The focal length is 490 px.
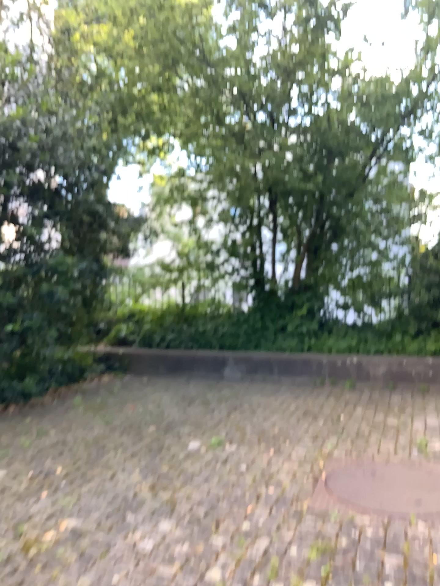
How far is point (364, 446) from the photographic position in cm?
369

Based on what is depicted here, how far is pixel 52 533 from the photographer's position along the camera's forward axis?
2449mm

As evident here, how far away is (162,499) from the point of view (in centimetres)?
283

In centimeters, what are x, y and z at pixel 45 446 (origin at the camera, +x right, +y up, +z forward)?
(-129, -119, 366)

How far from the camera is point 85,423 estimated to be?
4191 mm

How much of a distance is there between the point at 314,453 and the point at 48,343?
2565 mm

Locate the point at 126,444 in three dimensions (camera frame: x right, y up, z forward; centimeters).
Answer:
(-70, -119, 372)

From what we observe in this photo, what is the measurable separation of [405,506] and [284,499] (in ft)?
2.18

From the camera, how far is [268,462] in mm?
3387

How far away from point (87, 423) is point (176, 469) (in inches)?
49.4

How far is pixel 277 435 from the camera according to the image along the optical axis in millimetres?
3938

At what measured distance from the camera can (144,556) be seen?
7.34 ft

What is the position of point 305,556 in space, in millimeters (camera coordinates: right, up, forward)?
(387, -1218, 2223)

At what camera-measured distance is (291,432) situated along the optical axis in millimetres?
3992

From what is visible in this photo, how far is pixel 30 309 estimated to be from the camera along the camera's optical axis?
4.55 meters
